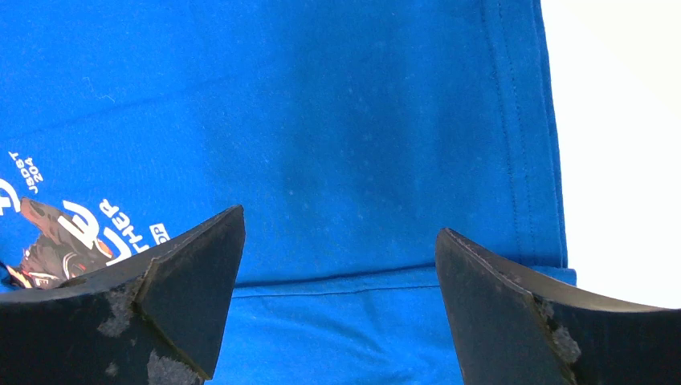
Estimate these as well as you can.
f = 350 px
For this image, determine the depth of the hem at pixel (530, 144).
I'd say 0.161 metres.
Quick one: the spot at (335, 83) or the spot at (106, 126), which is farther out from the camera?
That would be the spot at (106, 126).
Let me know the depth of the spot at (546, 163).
Close to 0.162 metres.
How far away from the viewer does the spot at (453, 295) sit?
0.124 metres, roughly.
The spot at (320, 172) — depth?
0.184 metres.
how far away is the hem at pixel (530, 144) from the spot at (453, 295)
Around 0.085 metres.
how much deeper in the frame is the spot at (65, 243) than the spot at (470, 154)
My estimate is 0.089 metres.
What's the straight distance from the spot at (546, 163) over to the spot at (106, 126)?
~0.247 metres
